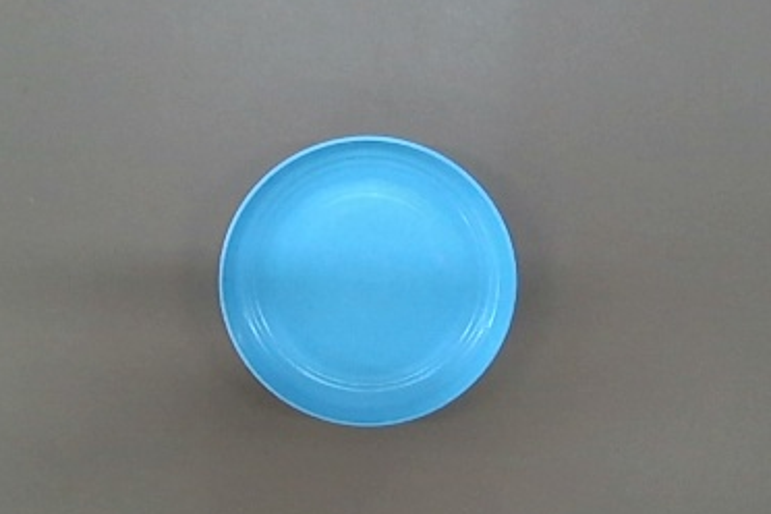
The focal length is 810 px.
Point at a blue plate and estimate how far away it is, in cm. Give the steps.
Location: (369, 253)
Edges: (220, 281), (515, 281)
Apparent size = 515 - 220 = 295 px
True size ≈ 19.6 cm
Distance from the camera = focal length × true size / apparent size = 810 × 19.6 / 295 = 53.8 cm
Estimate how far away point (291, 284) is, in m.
0.551
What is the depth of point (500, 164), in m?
0.543
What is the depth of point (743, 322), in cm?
56.3
